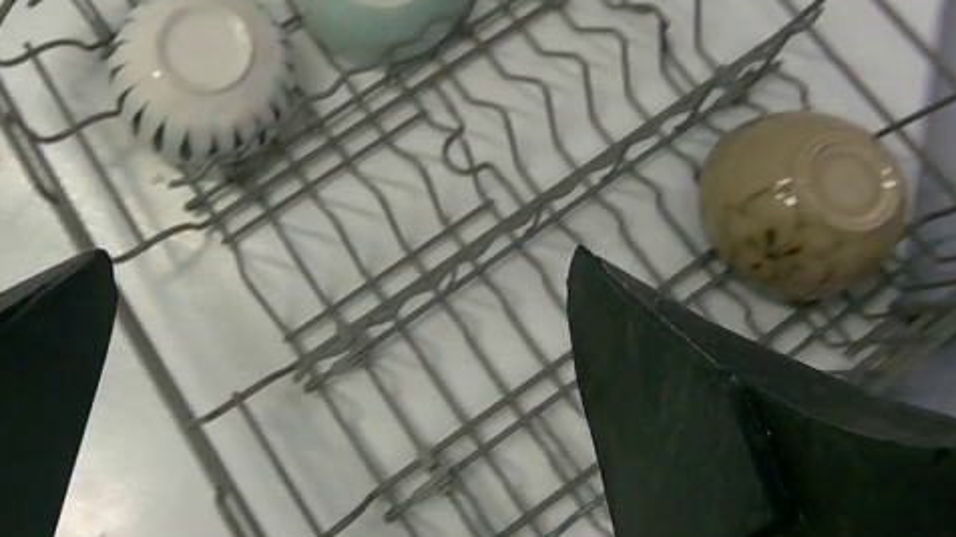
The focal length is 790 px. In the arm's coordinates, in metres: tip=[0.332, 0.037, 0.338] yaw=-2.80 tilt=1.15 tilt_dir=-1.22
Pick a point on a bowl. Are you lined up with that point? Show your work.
Bowl: pixel (802, 192)
Spot straight below the gripper: (374, 352)
Error right in the image ≈ 0.228 m
Error up in the image ≈ 0.078 m
Image right, in the arm's axes = (cos(yaw), sin(yaw)) = (cos(-2.80), sin(-2.80)) = (-0.942, -0.335)
Image up, in the arm's axes = (-sin(yaw), cos(yaw)) = (0.335, -0.942)
Move = error right · image right + error up · image up = 0.228 · (-0.942, -0.335) + 0.078 · (0.335, -0.942) = (-0.189, -0.150) m
Goal = tip + move = (0.332, 0.037) + (-0.189, -0.150) = (0.143, -0.113) m
Distance to move = √((-0.189)² + (-0.150)²) = 0.241 m
Lined up (within 0.02 m)? 0.241 ≥ 0.02, so no
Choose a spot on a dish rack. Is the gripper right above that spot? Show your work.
Dish rack: pixel (346, 326)
Spot straight below the gripper: (374, 352)
Error right in the image ≈ -0.016 m
Error up in the image ≈ 0.014 m
Image right, in the arm's axes = (cos(yaw), sin(yaw)) = (cos(-2.80), sin(-2.80)) = (-0.942, -0.335)
Image up, in the arm's axes = (-sin(yaw), cos(yaw)) = (0.335, -0.942)
Move = error right · image right + error up · image up = -0.016 · (-0.942, -0.335) + 0.014 · (0.335, -0.942) = (0.020, -0.008) m
Goal = tip + move = (0.332, 0.037) + (0.020, -0.008) = (0.352, 0.029) m
Distance to move = √(0.020² + (-0.008)²) = 0.022 m
Lined up (within 0.02 m)? 0.022 ≥ 0.02, so no
